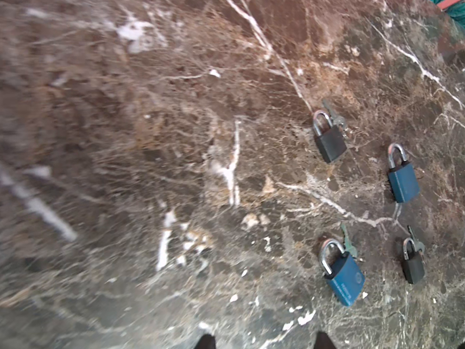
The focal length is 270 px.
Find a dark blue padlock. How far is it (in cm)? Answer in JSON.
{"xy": [401, 175], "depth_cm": 33.6}
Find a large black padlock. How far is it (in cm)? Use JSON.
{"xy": [330, 140], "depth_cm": 28.0}
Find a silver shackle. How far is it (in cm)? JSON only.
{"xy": [330, 241], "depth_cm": 26.5}
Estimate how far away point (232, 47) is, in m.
0.242
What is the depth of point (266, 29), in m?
0.266
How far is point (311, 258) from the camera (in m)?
0.261
